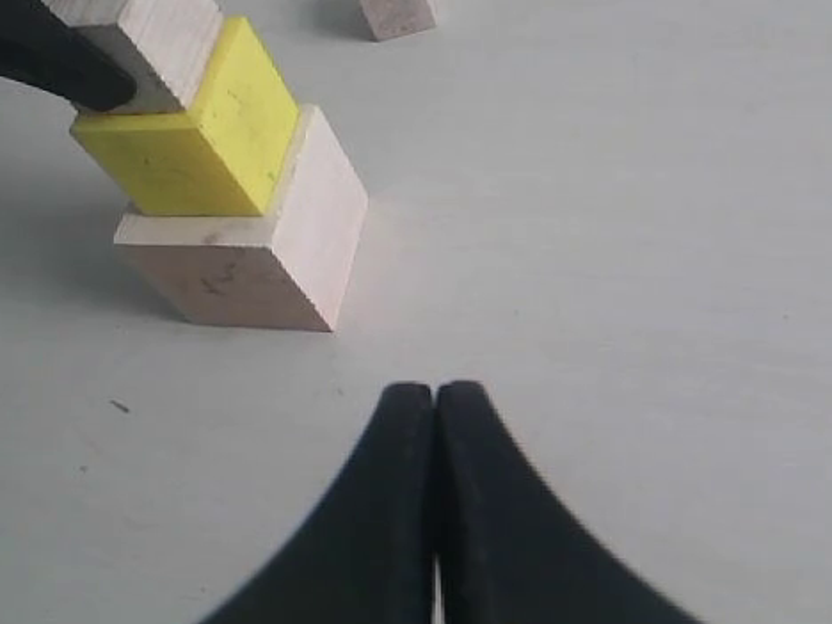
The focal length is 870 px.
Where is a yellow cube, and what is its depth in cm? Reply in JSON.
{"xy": [207, 159], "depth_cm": 35.2}
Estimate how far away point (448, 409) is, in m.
0.106
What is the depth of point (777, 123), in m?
0.429
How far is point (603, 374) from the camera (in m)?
0.380
